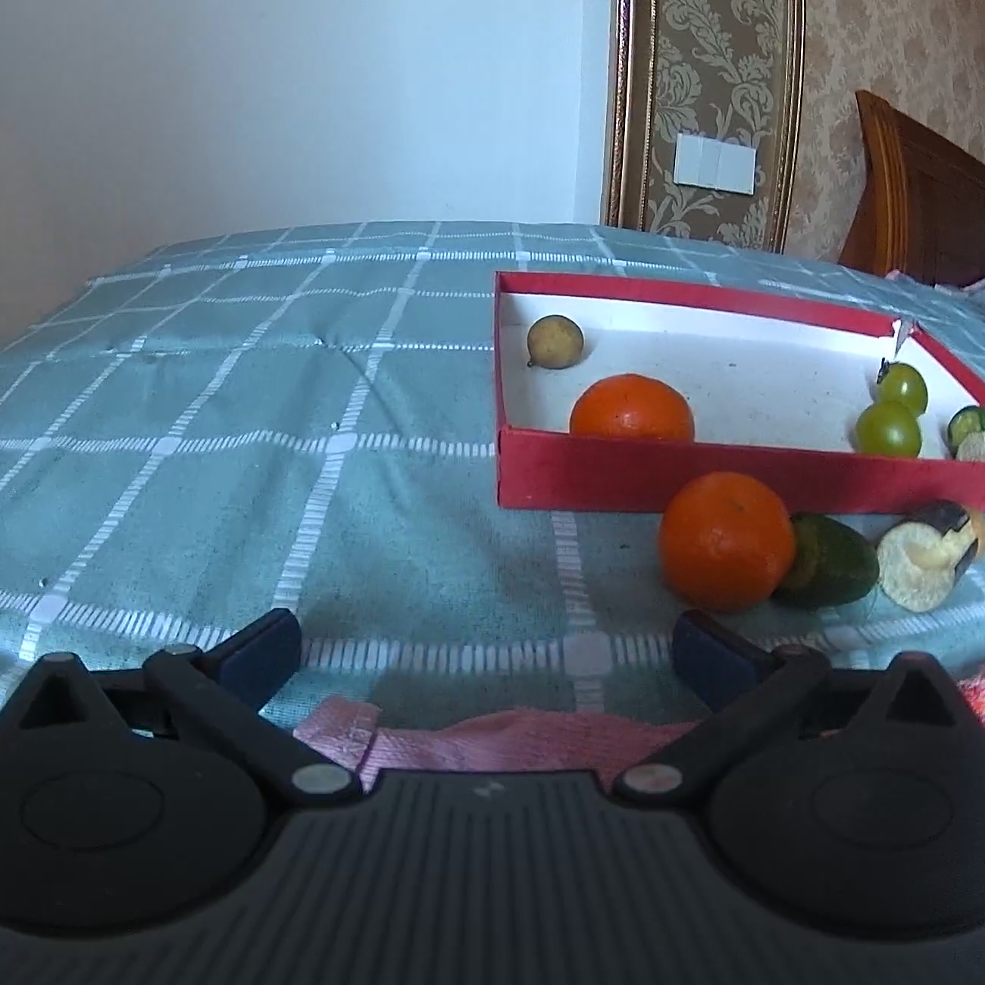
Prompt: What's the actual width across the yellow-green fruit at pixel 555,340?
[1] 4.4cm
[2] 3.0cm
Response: [2] 3.0cm

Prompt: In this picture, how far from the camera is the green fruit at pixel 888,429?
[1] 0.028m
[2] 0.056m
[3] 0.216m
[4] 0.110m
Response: [3] 0.216m

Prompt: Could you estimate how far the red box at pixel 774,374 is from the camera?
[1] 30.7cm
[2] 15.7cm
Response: [1] 30.7cm

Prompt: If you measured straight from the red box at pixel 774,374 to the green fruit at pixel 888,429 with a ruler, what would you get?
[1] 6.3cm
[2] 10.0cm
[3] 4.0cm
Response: [2] 10.0cm

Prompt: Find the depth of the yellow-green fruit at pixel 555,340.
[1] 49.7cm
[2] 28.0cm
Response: [2] 28.0cm

